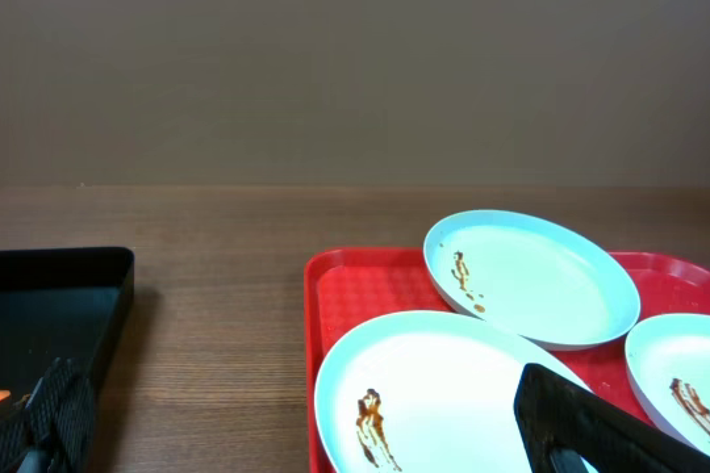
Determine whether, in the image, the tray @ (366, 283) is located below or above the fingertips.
In the image, the tray @ (366, 283) is above the fingertips.
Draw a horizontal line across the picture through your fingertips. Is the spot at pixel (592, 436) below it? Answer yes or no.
Yes.
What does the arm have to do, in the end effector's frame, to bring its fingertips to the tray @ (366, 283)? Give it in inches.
The fingertips will meet the tray @ (366, 283) after a gripper-frame move of 2.3 in to the right, 5.8 in down and 11.0 in forward.
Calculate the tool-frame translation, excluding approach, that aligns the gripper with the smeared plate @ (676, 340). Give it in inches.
Go 11.9 in to the right and 6.0 in down.
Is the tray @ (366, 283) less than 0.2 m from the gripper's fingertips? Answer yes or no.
No.
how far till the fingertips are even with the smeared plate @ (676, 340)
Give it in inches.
7.9 in along the approach axis.
